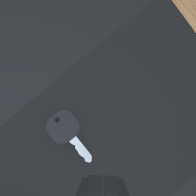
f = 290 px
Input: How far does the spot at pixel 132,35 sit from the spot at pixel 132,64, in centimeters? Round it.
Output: 3 cm
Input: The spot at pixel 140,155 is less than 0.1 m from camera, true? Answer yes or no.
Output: no
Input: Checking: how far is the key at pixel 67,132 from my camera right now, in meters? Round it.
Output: 0.23 m
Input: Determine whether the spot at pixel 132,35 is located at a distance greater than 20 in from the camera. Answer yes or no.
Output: no
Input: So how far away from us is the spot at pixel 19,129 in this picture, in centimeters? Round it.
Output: 23 cm
